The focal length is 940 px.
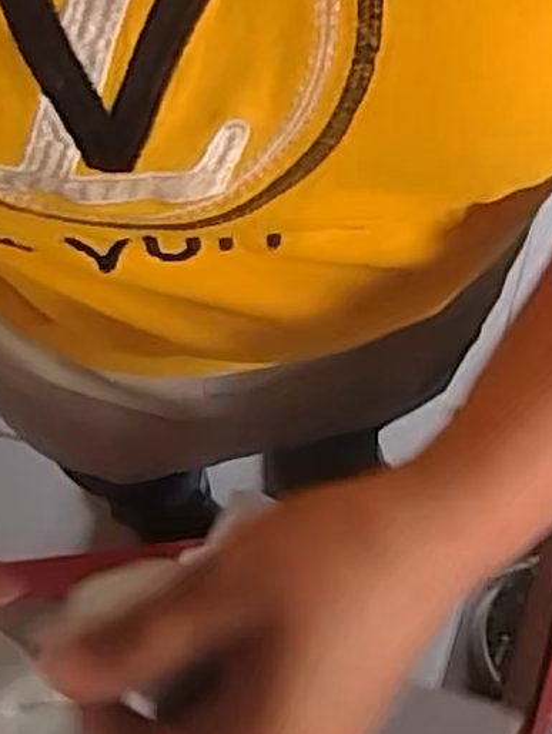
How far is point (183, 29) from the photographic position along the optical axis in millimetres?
192

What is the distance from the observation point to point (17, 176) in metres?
0.216

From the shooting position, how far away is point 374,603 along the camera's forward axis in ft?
0.745

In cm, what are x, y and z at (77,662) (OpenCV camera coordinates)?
(-5.3, 7.9, 24.2)

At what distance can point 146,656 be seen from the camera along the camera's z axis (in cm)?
23.8

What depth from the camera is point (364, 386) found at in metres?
0.637

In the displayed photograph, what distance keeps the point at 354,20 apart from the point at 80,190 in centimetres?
7.1

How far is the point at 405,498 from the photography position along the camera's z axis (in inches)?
9.30

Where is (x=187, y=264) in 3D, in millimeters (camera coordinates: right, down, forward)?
(-26, -28, 274)

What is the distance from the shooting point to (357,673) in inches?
8.98

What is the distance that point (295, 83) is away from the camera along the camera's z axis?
20.2 centimetres

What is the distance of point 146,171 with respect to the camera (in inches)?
8.42

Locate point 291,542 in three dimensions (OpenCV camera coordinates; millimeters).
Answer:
(4, 45, 233)

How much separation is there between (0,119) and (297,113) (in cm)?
6.2

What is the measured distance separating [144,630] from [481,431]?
0.102 m

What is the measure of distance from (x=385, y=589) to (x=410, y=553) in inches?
0.42

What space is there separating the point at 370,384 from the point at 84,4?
0.466 m
